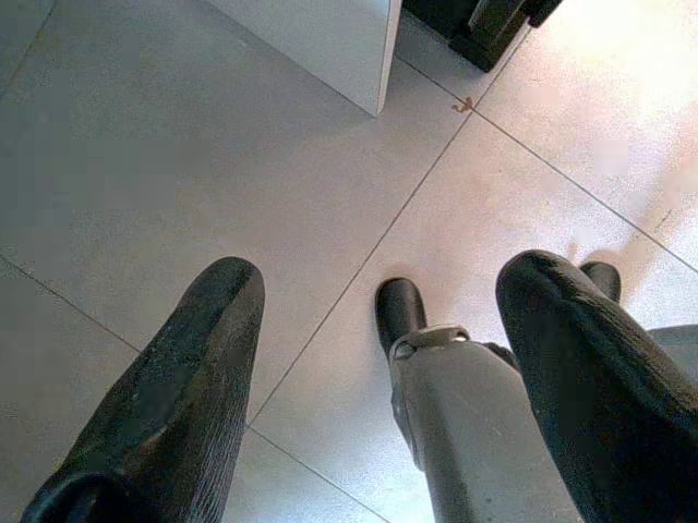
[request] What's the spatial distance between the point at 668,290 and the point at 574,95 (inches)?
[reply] 11.9 in.
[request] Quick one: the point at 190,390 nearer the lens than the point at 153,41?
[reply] Yep.
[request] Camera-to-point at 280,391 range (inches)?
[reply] 25.0 in.
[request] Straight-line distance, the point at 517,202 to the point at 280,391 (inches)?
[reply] 16.8 in.
